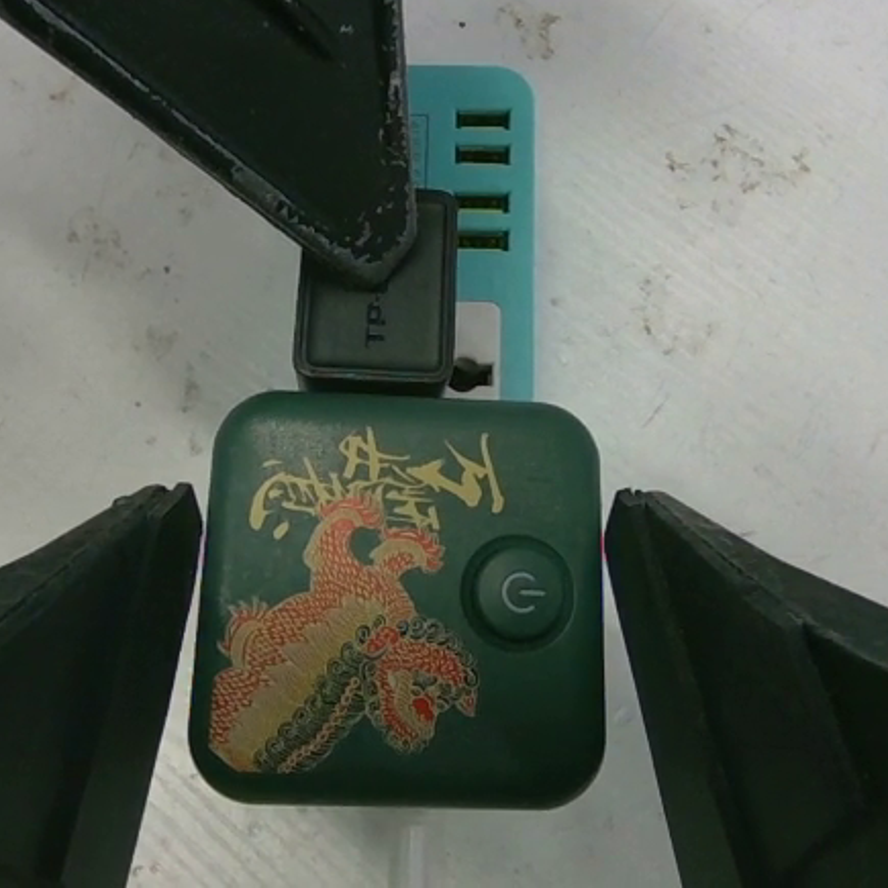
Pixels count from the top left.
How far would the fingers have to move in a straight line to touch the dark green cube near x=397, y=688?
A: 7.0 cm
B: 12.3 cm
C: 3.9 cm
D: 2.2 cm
C
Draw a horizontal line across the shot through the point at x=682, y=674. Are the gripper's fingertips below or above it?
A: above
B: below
A
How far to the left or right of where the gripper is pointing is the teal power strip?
1.6 cm to the right
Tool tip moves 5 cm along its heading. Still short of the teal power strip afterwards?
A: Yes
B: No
A
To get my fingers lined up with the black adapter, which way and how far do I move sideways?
0.4 cm to the left
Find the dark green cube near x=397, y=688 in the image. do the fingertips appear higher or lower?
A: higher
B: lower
A
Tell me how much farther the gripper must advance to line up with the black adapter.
1.7 cm
